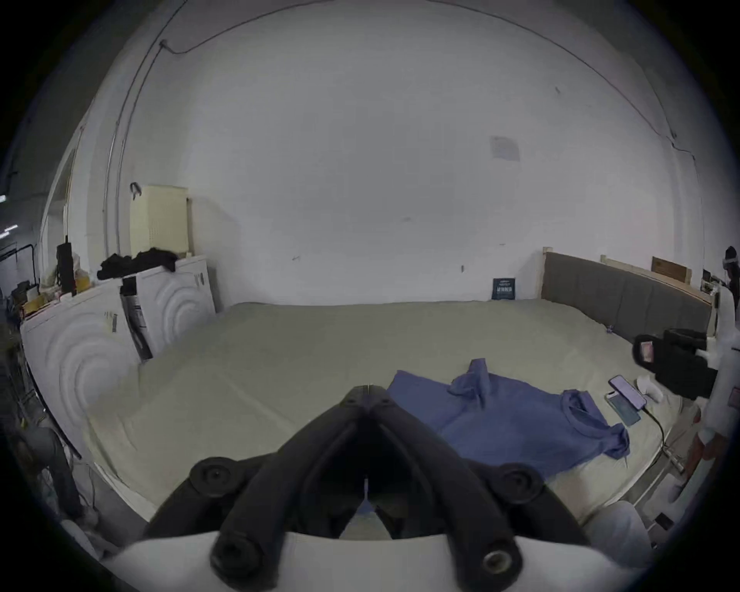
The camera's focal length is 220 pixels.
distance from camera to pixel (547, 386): 0.44 m
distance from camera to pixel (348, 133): 1.02 m
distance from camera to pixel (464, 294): 1.26 m
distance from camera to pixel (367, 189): 1.11 m
